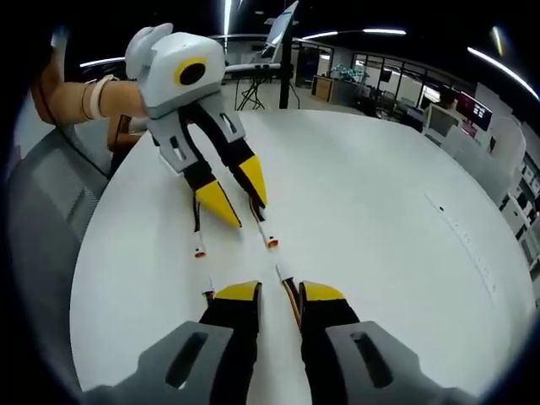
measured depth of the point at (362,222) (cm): 19.7
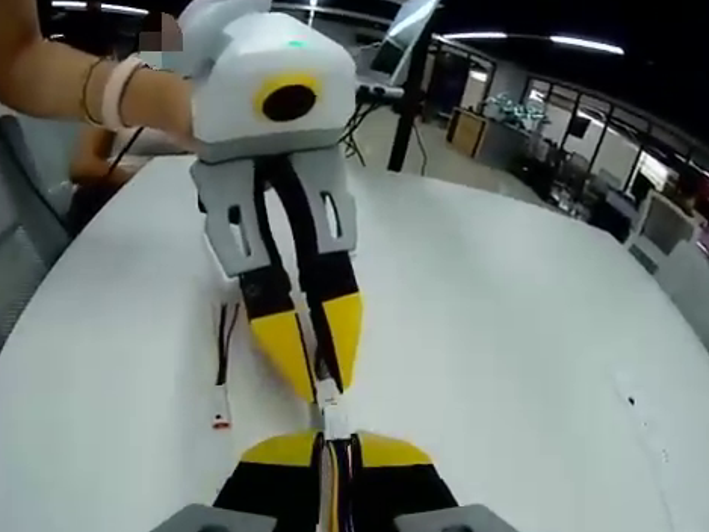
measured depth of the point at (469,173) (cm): 358.0
